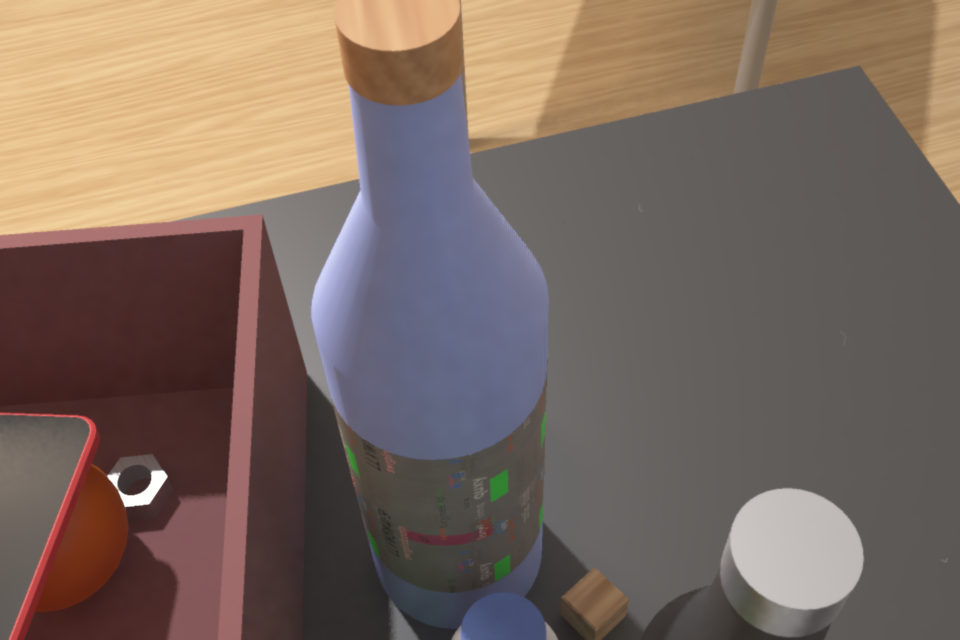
From where the picture was taken, the bottle @ (432, 329) is about 32.7 centimeters away.
When point (4, 166) and point (942, 361) are compared by distance to the camera, the closer is point (942, 361).
In camera coordinates, the nut @ (149, 497) has a depth of 51.2 centimeters.
Along the camera's viewing axis, the cube @ (594, 606) is 47.3 centimeters out.
The range from the camera to point (836, 91) is 67.8 centimeters.
